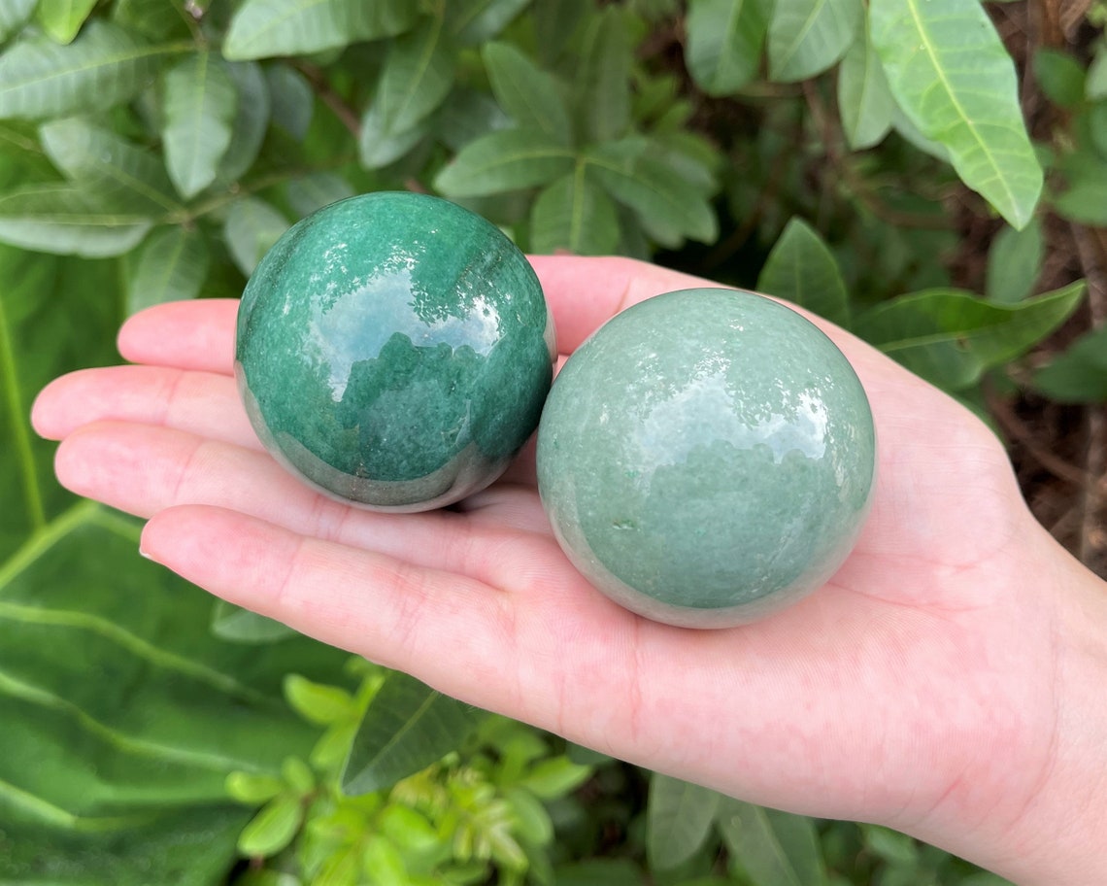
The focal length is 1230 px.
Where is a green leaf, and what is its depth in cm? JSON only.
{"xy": [962, 330], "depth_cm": 24.3}
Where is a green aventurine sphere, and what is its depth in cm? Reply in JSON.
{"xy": [708, 459], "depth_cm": 19.0}
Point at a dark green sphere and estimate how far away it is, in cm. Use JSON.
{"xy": [394, 350], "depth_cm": 20.1}
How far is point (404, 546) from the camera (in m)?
0.23
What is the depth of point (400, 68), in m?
0.24
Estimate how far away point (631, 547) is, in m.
0.20
